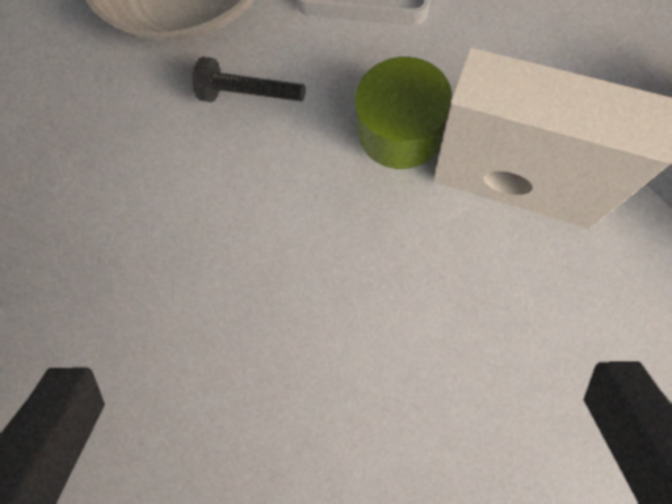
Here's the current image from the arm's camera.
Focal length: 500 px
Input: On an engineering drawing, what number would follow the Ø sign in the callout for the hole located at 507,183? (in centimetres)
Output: 2 cm
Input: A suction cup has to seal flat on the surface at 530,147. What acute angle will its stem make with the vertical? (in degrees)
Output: 90°
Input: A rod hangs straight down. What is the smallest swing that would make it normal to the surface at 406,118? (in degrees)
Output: 0°
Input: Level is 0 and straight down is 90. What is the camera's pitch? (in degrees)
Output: 73°
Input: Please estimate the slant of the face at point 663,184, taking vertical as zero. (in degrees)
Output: 0°
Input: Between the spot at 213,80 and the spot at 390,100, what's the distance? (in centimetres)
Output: 10 cm
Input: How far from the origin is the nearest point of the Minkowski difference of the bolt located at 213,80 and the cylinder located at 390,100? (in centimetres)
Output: 3 cm
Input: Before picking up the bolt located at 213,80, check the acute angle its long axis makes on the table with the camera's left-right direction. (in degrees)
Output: 12°
